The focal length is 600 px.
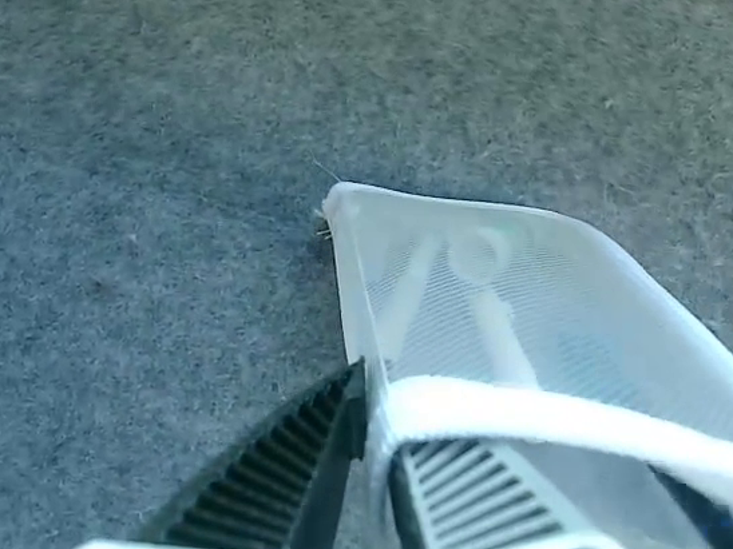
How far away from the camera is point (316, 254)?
297mm

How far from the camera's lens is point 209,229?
0.30 metres

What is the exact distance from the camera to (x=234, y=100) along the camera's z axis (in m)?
0.32

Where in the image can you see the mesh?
(547, 318)

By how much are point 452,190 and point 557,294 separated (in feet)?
0.26

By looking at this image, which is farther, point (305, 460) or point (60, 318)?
point (60, 318)

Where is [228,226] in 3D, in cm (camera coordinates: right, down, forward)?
(-6.8, -2.3, 29.9)

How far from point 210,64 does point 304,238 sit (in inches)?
4.16

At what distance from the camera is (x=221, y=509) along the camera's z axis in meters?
0.09

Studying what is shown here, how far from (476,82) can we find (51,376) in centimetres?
25.3

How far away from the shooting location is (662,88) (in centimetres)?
32.1

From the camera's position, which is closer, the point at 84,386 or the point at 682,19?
the point at 84,386

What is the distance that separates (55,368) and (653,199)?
301mm

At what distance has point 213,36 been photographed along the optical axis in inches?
12.73

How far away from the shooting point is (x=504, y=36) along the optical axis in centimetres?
32.6

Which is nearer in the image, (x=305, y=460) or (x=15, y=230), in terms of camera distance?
(x=305, y=460)

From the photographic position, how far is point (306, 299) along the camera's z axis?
291mm

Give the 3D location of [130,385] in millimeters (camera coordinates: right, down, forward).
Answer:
(-108, 51, 282)
